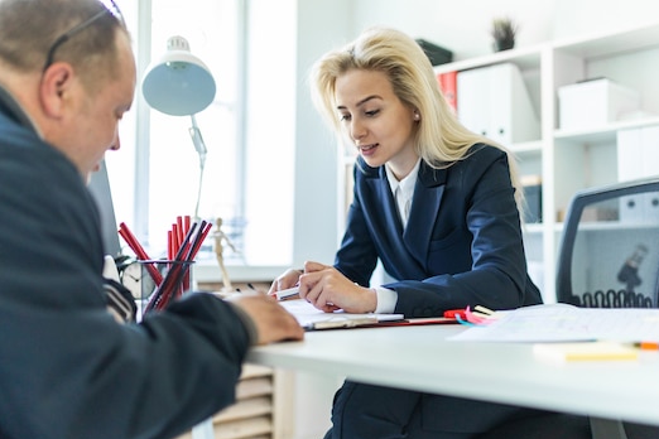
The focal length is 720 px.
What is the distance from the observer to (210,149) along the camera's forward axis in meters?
3.53

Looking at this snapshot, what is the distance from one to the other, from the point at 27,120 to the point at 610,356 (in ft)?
2.04

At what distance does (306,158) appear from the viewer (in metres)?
3.53

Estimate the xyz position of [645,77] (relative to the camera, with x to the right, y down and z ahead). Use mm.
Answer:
(1253, -563, 2856)

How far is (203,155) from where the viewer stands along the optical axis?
2.32 m

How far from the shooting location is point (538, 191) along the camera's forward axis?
112 inches

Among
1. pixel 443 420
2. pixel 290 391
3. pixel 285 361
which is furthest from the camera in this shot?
pixel 290 391

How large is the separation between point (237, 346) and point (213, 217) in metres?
2.70

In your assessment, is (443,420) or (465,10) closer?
(443,420)

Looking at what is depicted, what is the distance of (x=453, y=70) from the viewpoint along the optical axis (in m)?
3.13

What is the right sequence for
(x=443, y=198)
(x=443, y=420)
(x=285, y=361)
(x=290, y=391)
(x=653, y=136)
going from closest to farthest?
(x=285, y=361), (x=443, y=420), (x=443, y=198), (x=653, y=136), (x=290, y=391)

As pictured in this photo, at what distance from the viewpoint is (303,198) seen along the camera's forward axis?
11.5 feet

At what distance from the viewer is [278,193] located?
11.5ft

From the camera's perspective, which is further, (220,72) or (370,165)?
(220,72)

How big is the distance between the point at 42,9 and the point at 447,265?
113 centimetres

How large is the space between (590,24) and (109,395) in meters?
2.88

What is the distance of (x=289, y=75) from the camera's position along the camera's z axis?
352cm

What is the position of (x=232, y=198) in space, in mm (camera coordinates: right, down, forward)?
(-485, -104, 3591)

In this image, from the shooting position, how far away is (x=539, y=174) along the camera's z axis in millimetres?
3081

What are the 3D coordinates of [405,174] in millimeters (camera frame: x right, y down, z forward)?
(193, -113, 1816)

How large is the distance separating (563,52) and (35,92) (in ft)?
8.19

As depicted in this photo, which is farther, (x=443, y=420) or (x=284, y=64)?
(x=284, y=64)

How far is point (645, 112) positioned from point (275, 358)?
2.52m
